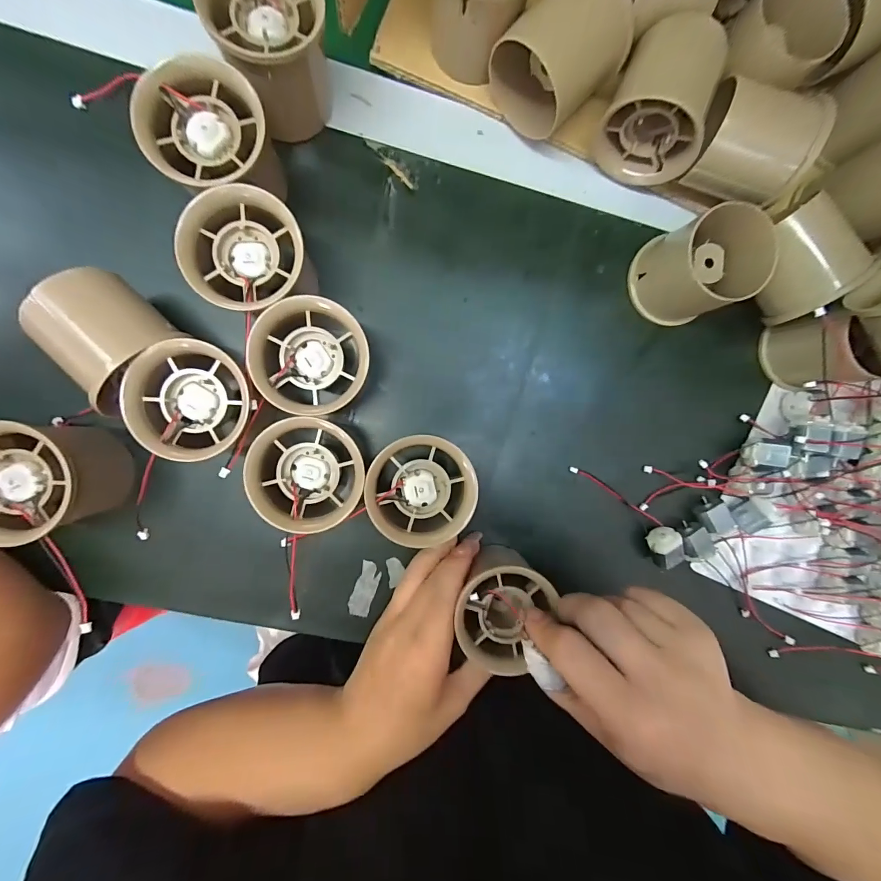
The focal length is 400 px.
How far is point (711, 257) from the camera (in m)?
0.213
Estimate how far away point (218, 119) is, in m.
0.176
